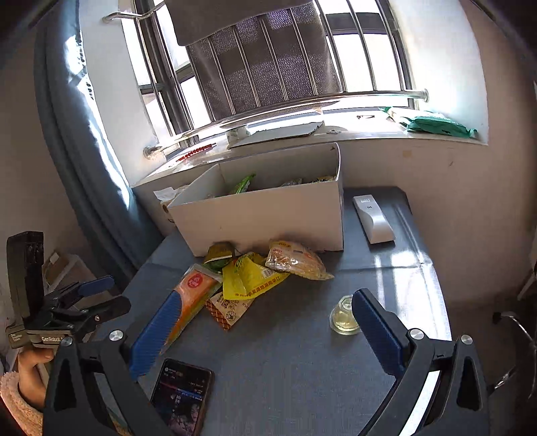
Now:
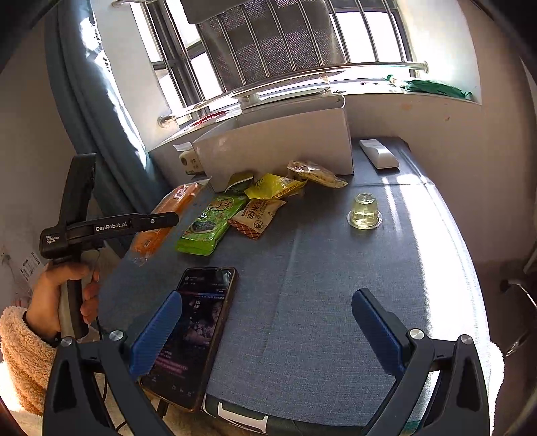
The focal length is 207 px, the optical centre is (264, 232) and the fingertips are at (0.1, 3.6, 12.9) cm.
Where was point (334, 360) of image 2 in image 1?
out of view
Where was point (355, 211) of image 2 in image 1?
[338, 313]
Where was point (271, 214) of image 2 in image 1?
[245, 306]
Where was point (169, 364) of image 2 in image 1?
out of view
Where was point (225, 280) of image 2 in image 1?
[202, 382]
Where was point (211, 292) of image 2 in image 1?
[190, 391]
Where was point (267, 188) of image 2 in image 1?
[245, 277]
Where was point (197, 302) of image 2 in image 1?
[178, 397]
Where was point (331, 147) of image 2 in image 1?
[320, 224]
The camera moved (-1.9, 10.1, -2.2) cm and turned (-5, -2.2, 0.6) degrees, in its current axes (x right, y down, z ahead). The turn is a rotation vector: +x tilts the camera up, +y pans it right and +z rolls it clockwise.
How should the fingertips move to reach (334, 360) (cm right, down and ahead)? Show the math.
Same point in image 1: out of view, so can't triangulate
Depth ≈ 13.6 cm
Right of the camera ≈ 5.6 cm
Down from the camera ≈ 10.3 cm
Offset = (right, down, depth) - fingertips = (5.6, 10.3, 13.6) - (0.1, 3.6, 12.9) = (5.5, 6.7, 0.7) cm
Between the fingers? no
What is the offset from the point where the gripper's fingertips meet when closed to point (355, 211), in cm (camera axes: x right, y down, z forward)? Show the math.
Same point in image 1: (338, 313)
Lens distortion: too large to triangulate
Depth ≈ 23.8 cm
Right of the camera ≈ 11.2 cm
Down from the camera ≈ -2.5 cm
Offset = (right, down, depth) - fingertips = (11.2, -2.5, 23.8) - (0.1, 3.6, 12.9) = (11.1, -6.1, 10.9) cm
Between the fingers? no
